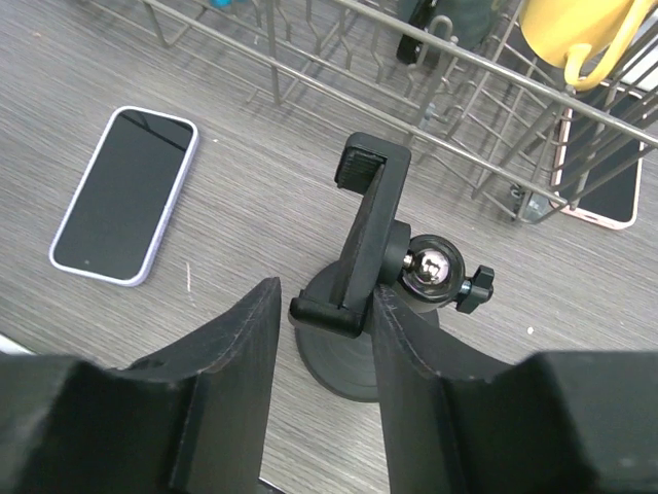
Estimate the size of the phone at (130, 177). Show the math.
True span ≈ 15.0 cm
Endpoints: (92, 277), (155, 113)
Span in pixels = √((155 - 92)² + (277 - 113)²) = 176 px
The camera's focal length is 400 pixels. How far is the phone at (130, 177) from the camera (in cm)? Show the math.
Depth = focal length × true span / span in pixels = 400 × 15.0 / 176 = 34.1 cm
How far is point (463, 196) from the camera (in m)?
0.359
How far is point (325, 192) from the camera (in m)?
0.350
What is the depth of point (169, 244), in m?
0.326
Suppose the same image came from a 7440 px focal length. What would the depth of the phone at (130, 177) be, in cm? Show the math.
Depth = focal length × true span / span in pixels = 7440 × 15.0 / 176 = 634.1 cm
